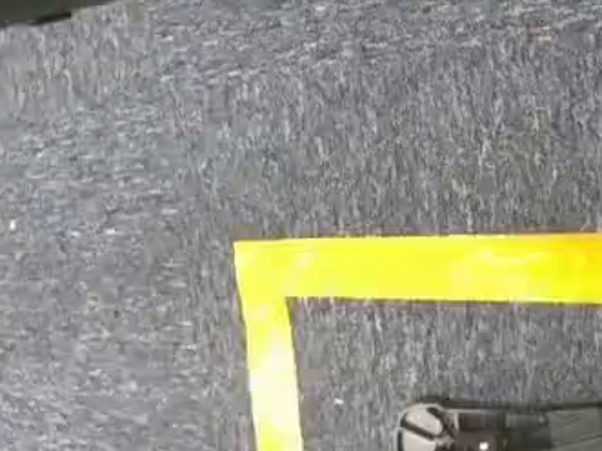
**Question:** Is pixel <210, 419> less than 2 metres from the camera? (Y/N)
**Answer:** Y

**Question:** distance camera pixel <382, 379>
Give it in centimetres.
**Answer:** 73 centimetres

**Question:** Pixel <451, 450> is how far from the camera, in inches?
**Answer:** 26 inches

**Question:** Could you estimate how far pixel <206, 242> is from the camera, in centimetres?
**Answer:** 82 centimetres

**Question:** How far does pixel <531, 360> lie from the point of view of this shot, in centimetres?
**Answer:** 64 centimetres

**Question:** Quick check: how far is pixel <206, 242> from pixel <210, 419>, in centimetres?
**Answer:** 19 centimetres

